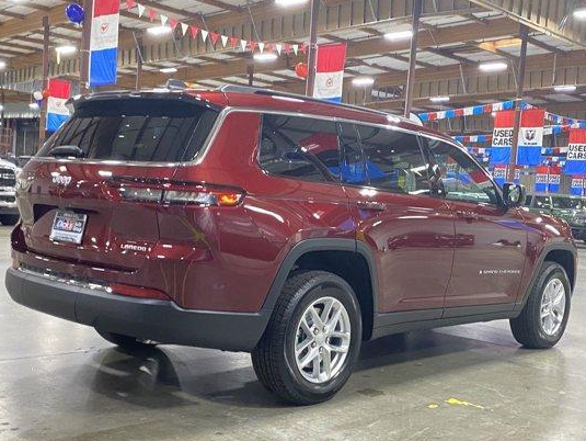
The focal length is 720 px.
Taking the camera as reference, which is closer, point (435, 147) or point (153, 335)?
point (153, 335)

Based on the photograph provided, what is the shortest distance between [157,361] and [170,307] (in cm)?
147

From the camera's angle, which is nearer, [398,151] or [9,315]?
[398,151]

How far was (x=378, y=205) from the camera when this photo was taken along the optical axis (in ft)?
14.7

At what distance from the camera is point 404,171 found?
486 centimetres

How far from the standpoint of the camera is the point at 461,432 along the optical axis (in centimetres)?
392

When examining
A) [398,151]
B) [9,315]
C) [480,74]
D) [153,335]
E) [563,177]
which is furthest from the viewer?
[563,177]

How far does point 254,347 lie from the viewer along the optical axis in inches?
155

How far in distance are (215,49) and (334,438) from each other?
20.8 meters

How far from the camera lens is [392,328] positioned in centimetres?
475

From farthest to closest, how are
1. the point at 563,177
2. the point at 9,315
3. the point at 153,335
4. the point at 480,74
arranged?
the point at 563,177
the point at 480,74
the point at 9,315
the point at 153,335

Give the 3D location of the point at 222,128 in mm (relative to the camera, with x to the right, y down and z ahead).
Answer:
(-375, -489, 3856)

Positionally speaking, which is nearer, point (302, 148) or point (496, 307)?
point (302, 148)

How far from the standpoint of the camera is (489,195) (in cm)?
558

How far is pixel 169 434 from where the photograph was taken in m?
3.58

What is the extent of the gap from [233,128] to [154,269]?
2.85 feet

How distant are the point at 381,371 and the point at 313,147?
181 centimetres

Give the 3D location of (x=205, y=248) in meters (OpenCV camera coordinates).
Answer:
(-0.44, 0.14, 3.64)

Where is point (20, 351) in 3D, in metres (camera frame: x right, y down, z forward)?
(-1.90, 0.91, 5.02)

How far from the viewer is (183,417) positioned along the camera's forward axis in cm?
386

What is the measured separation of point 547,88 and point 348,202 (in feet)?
78.9

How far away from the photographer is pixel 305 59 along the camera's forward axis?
26688mm

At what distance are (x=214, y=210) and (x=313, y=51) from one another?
14.6 metres
